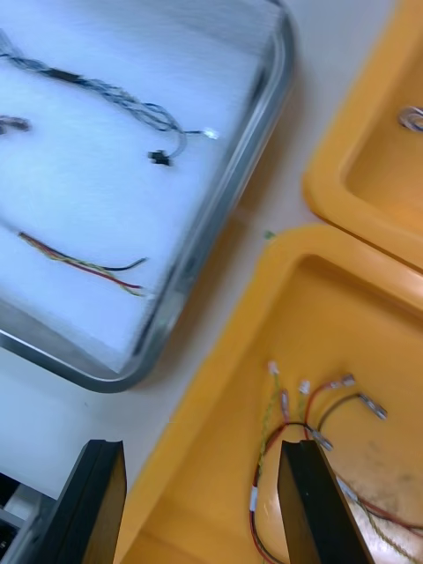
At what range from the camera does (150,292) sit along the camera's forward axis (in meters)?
0.24

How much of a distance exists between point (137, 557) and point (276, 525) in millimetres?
112

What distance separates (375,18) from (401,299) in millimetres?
166

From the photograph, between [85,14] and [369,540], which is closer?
[85,14]

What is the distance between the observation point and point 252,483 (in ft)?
0.88

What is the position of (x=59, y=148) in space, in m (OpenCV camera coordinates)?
(-0.096, -0.088, 0.229)

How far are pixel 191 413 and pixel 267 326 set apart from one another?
8.3 centimetres

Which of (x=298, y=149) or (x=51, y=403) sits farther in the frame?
(x=51, y=403)

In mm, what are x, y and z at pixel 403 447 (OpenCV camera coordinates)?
(145, 121, 251)

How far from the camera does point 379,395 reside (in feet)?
0.80

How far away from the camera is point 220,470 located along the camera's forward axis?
0.884 ft

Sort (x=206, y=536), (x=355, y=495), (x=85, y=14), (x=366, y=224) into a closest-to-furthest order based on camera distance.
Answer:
(x=366, y=224), (x=85, y=14), (x=355, y=495), (x=206, y=536)

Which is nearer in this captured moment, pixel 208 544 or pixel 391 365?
pixel 391 365

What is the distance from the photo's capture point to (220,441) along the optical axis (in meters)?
0.26

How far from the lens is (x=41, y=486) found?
29.7 centimetres

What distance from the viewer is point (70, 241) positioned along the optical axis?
9.50 inches

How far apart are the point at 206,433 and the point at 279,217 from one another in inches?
6.64

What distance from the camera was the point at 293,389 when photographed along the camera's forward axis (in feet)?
0.82

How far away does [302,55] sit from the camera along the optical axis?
210mm

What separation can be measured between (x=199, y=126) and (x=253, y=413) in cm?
20.3

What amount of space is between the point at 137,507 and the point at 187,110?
246mm

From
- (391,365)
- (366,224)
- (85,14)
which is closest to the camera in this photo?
(366,224)

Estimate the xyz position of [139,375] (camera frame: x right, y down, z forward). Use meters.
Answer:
(-0.042, 0.062, 0.229)
